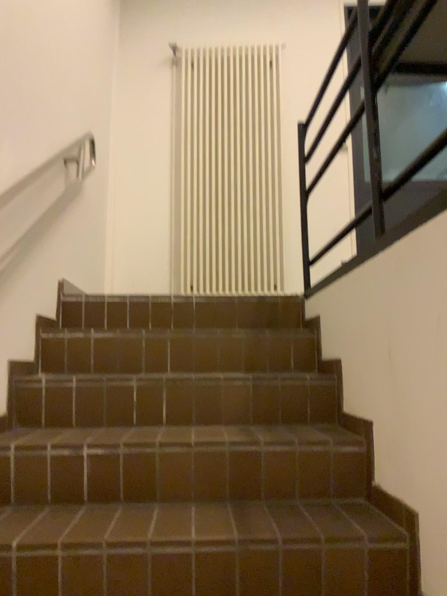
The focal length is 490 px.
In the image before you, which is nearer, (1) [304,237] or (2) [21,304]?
(2) [21,304]

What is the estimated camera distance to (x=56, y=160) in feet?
7.50

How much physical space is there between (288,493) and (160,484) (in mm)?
380

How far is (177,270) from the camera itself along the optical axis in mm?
3553

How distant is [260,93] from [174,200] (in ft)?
3.39

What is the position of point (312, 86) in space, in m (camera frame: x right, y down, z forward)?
(0.67, -1.54, 3.69)

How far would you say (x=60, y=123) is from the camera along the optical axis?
236cm

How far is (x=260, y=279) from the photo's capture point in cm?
347

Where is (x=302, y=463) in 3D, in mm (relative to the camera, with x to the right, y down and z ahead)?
(240, 514, 1474)

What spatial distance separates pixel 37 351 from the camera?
197 centimetres

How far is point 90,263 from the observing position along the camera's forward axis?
3.09 metres

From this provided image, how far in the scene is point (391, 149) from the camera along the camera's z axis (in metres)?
3.83

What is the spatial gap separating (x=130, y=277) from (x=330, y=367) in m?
2.07

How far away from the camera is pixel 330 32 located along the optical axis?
12.3 feet

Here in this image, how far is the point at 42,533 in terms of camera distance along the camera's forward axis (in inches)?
46.2

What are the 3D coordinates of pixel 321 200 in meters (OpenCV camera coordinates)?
(0.68, -0.63, 3.38)

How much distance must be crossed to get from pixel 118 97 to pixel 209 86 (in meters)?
0.71

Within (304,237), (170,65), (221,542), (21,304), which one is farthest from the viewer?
(170,65)

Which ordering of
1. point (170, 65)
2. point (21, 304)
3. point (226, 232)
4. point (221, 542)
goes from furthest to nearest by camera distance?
point (170, 65) > point (226, 232) > point (21, 304) > point (221, 542)

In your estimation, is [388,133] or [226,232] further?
[388,133]

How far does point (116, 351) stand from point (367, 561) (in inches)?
48.5

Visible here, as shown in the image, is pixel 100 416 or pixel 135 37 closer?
pixel 100 416

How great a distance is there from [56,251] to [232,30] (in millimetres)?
2483
